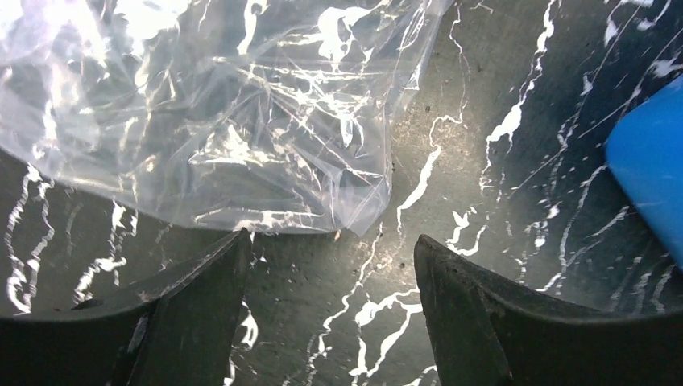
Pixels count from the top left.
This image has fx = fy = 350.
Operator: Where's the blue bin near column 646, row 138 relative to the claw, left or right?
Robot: right
